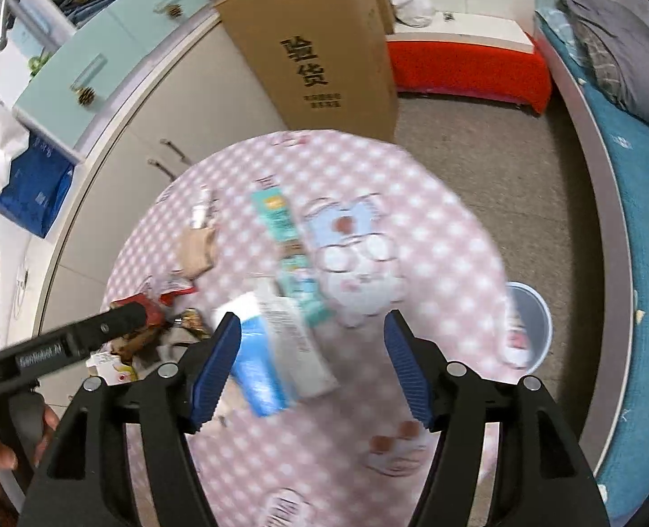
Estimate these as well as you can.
**Question:** camera to the teal packet @ (280, 220) distance pls
In m, please. Leave out the unit.
**Answer:** 0.267

**Question:** Locate a pink checked cloth with one point.
**Answer:** (401, 184)

**Question:** Give a pixel on the grey bin, and its distance along the optical axis in m.
**Answer:** (529, 323), 0.604 m

